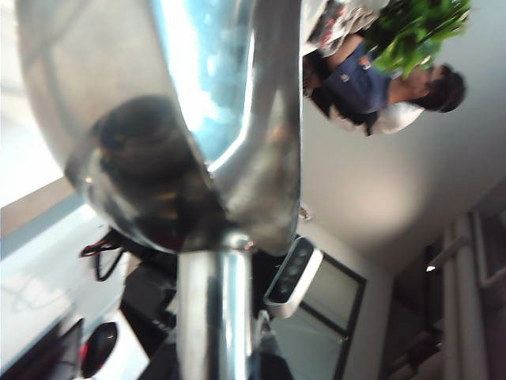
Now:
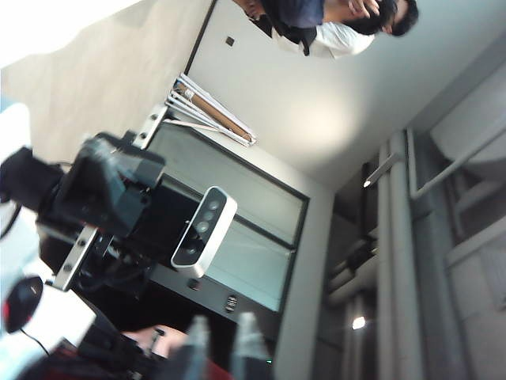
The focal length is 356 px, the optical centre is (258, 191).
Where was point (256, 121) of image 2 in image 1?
[312, 198]
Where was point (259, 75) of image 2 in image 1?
[317, 155]
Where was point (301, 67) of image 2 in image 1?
[358, 148]
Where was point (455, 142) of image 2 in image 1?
out of view
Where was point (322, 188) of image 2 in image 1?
[381, 270]
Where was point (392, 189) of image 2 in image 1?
[459, 276]
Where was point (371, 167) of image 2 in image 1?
[434, 250]
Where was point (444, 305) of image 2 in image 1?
out of view
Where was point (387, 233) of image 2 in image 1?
[455, 326]
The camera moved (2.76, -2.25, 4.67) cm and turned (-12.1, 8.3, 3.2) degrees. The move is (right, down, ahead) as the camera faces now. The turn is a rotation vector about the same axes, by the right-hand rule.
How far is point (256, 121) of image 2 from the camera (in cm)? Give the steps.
Match in image 1: (312, 198)
Lens distortion: small
Corrected for the turn = (312, 198) rotated by (12.1, -8.3, -3.2) degrees = (259, 121)
Parallax in x = 259 − 256 = 3 px, too small to triangulate
Depth by eye ≈ 475.9 cm
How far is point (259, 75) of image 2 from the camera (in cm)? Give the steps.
Match in image 1: (317, 155)
Lens distortion: small
Corrected for the turn = (317, 155) rotated by (12.1, -8.3, -3.2) degrees = (262, 75)
Parallax in x = 262 − 259 = 3 px, too small to triangulate
Depth by eye ≈ 421.5 cm
